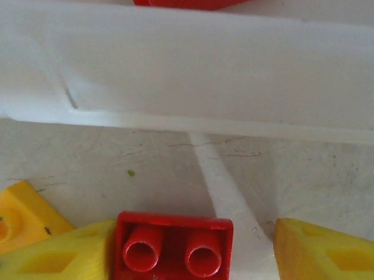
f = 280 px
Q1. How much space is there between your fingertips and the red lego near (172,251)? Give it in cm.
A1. 1.5 centimetres

